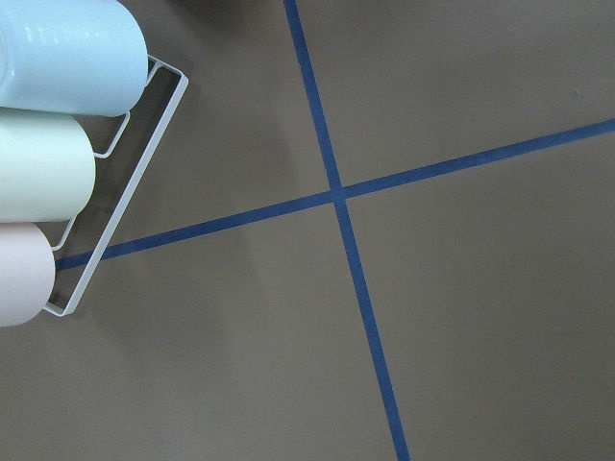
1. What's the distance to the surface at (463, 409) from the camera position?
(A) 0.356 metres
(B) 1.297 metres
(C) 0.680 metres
(A)
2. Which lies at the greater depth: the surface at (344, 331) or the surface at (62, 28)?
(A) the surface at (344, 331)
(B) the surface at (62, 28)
(A)
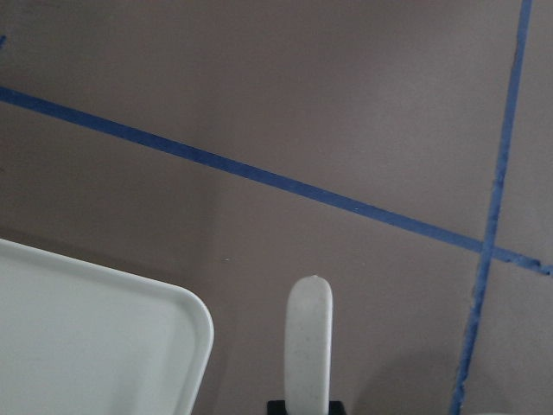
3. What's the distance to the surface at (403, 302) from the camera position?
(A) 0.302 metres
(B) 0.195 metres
(A)
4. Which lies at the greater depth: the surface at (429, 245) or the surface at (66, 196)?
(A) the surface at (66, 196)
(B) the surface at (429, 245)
(B)
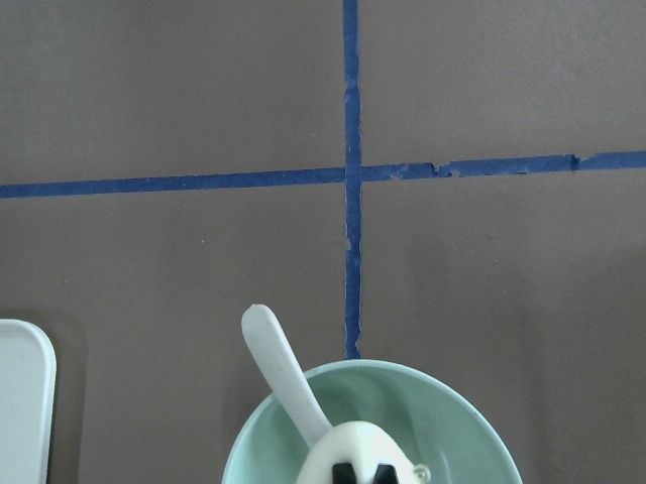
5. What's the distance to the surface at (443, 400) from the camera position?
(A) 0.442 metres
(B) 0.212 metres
(B)
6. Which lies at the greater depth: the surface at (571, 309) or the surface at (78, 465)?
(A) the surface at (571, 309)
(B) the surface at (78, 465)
(B)
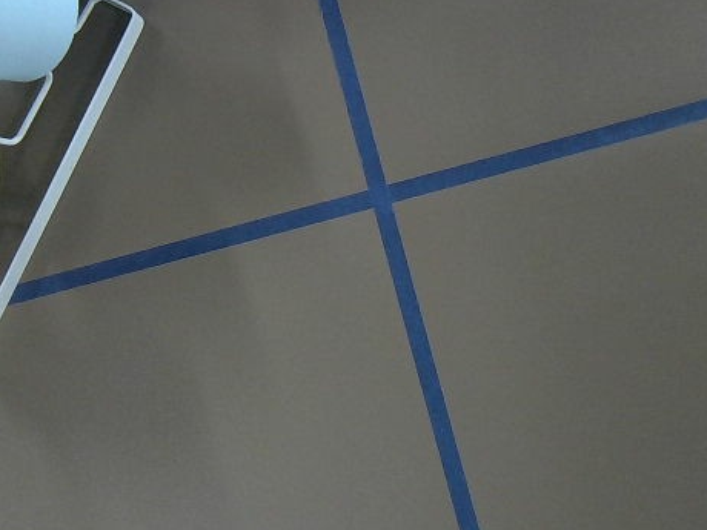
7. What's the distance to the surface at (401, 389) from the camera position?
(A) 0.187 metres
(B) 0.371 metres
(B)
